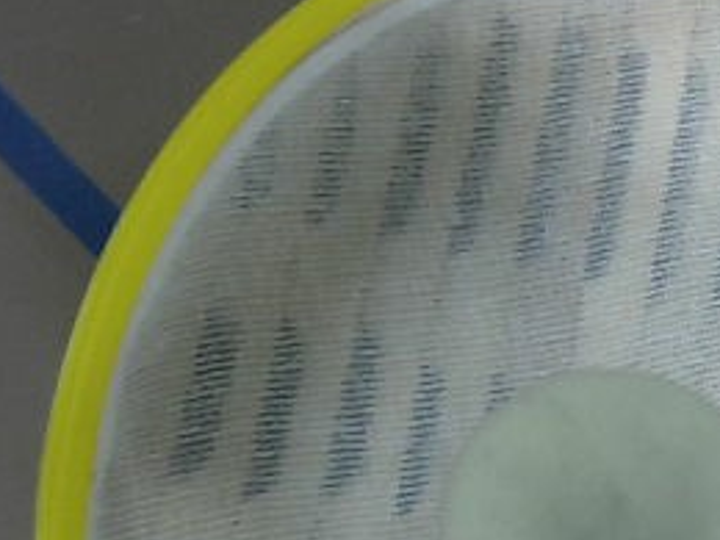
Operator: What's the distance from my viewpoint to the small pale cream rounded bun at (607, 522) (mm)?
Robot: The depth is 152mm.
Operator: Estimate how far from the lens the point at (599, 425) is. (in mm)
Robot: Estimated at 162mm.
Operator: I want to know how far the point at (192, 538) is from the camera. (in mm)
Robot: 224mm, roughly.
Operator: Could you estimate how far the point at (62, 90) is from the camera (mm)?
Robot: Around 264mm.
